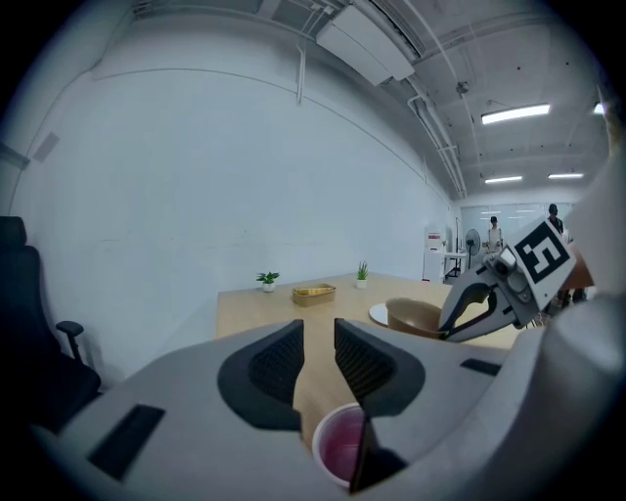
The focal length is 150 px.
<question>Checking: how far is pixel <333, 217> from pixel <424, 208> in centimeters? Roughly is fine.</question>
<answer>213</answer>
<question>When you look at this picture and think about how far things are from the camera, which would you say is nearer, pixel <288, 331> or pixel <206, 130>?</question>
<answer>pixel <288, 331></answer>
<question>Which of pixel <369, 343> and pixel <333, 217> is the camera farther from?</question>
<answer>pixel <333, 217></answer>
